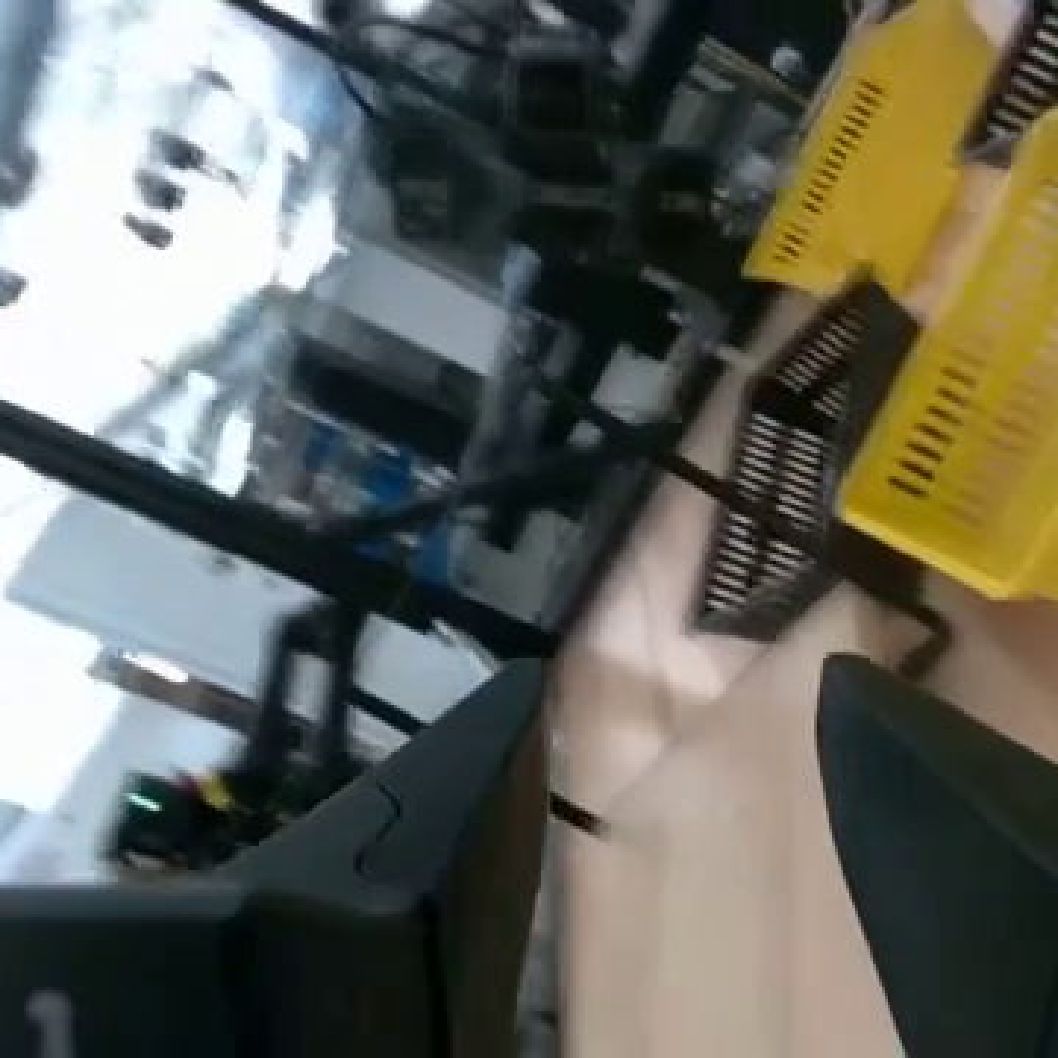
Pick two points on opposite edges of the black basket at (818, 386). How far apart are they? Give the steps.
True size ≈ 14.1 cm
Edge pixels: (801, 613), (879, 290)
Size in pixels = √((879 - 801)² + (613 - 290)²) = 332 px
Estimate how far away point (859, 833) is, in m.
0.091
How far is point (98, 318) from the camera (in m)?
2.795
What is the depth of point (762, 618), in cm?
40.4
